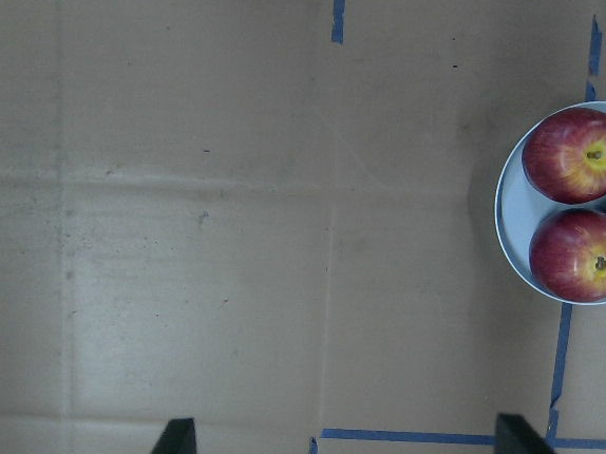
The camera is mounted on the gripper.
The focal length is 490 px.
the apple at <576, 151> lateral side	Right.
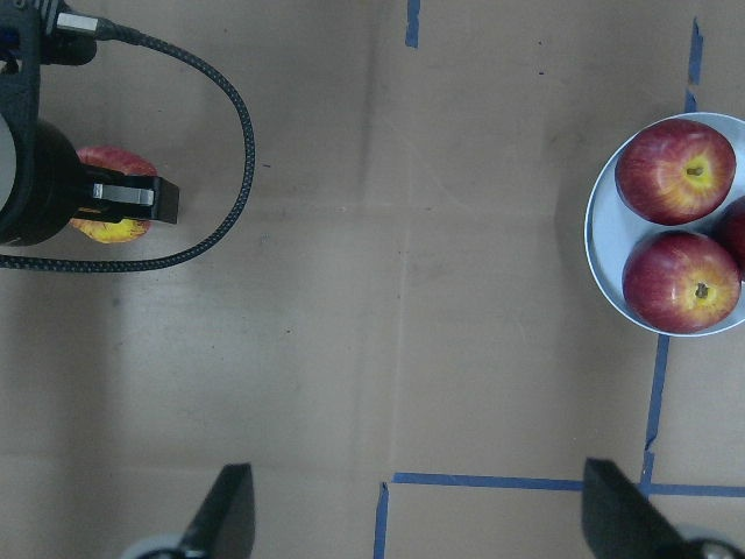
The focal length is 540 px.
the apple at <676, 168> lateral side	Right.
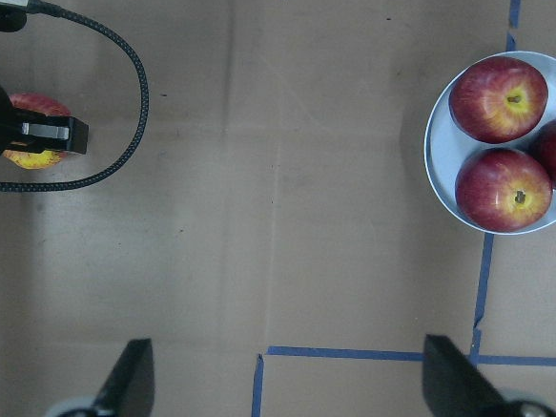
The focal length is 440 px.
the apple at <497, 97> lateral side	Right.
